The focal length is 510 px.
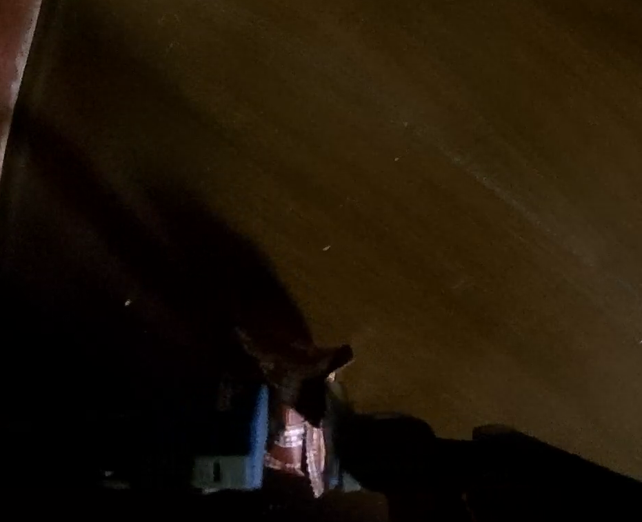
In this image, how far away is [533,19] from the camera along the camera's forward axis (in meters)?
0.161

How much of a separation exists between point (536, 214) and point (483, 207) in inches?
0.75

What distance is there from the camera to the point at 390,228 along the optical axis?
179mm

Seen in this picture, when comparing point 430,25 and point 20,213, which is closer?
point 430,25

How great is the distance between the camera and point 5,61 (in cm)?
19.1

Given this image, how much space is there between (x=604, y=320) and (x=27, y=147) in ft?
0.841

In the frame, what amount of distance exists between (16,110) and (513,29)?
224 mm

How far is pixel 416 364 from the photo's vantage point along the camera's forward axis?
0.589ft

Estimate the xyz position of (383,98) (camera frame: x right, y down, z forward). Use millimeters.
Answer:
(22, -58, 176)

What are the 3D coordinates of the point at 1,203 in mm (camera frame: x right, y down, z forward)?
(-157, -29, 218)

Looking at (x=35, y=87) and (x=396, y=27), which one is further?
(x=35, y=87)

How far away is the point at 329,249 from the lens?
0.605 ft

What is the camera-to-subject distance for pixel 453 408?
17.8 cm

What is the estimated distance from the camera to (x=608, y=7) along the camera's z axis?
0.502 ft

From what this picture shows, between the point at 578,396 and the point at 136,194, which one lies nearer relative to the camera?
the point at 578,396

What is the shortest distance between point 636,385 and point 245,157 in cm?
17.0

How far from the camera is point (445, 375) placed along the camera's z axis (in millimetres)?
178
